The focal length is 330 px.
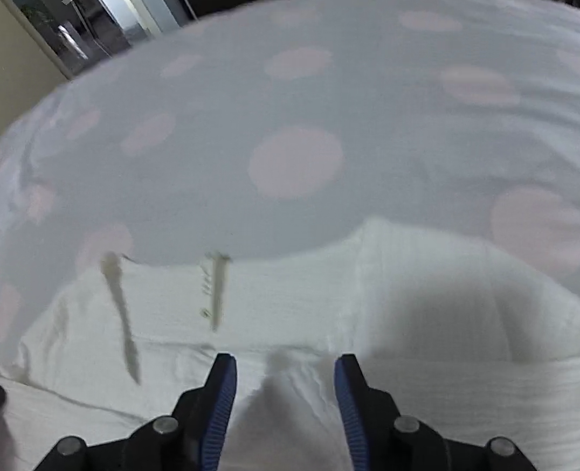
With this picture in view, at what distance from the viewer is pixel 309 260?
199mm

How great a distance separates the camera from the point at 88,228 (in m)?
0.282

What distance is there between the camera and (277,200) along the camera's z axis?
230mm

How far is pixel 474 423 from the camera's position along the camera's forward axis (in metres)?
0.121

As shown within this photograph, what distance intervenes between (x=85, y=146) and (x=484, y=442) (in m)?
0.502

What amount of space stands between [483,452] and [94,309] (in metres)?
0.255

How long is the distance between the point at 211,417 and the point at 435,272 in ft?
0.433

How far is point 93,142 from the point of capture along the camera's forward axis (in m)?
0.372

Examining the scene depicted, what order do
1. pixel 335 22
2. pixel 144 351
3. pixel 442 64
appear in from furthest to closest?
pixel 335 22, pixel 442 64, pixel 144 351

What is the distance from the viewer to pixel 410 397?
0.140 m

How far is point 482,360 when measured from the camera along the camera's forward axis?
0.460ft

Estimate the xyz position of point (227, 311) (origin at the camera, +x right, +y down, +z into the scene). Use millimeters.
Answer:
(-39, 46, 197)

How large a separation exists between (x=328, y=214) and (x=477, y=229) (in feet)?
0.312

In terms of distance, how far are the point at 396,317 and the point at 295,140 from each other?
159 millimetres

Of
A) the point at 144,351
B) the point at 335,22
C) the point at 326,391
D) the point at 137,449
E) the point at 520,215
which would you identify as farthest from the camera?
the point at 335,22

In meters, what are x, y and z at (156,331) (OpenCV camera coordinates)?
(-0.090, 0.063, 0.203)

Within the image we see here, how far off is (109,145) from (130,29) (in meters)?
2.890

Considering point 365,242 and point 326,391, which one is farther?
point 365,242

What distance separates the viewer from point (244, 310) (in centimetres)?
19.5

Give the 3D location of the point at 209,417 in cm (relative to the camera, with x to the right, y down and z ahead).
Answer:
(-2.1, 4.8, 7.6)

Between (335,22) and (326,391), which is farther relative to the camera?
(335,22)

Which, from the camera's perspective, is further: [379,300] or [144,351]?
[144,351]

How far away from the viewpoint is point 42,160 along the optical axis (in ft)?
1.365
